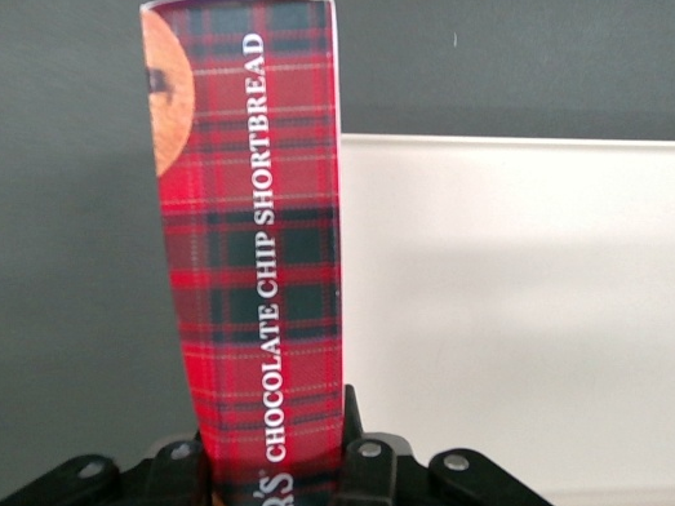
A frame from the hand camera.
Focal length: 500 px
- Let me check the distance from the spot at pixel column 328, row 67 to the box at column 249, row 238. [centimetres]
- 3.6 centimetres
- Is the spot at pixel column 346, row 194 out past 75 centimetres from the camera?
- No
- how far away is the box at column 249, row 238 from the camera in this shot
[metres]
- 0.098 metres
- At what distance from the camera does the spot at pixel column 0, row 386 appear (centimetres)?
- 31.8 centimetres
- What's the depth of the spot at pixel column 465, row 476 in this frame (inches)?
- 4.1 inches
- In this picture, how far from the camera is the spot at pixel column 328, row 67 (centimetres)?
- 9.2 centimetres
